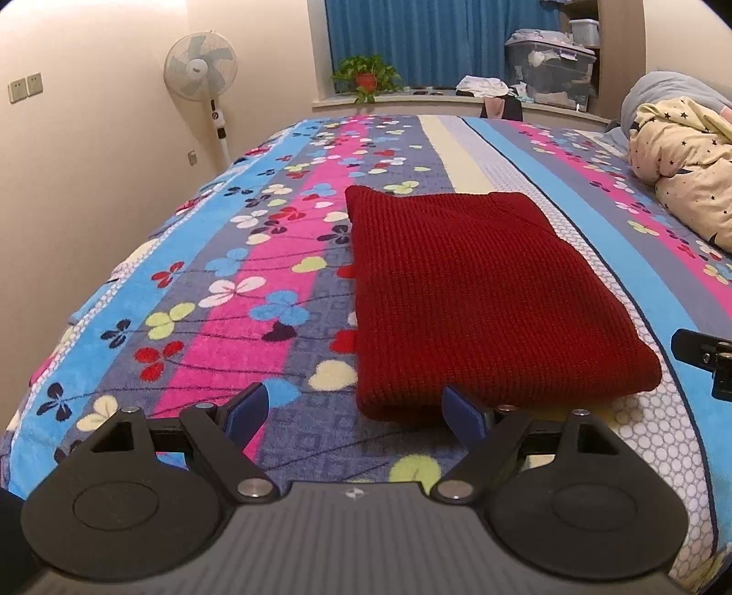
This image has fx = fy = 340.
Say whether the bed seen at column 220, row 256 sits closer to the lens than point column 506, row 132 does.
Yep.
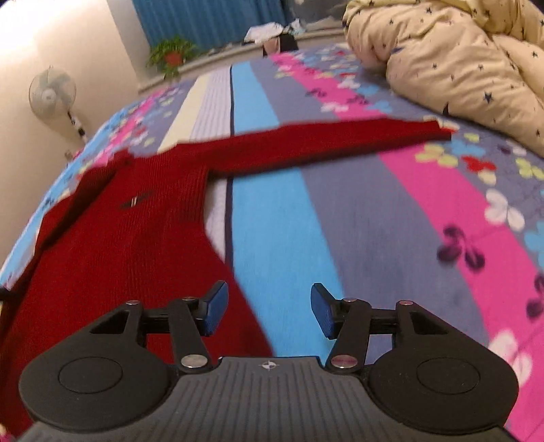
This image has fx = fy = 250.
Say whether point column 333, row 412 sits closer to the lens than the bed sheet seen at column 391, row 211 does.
Yep.
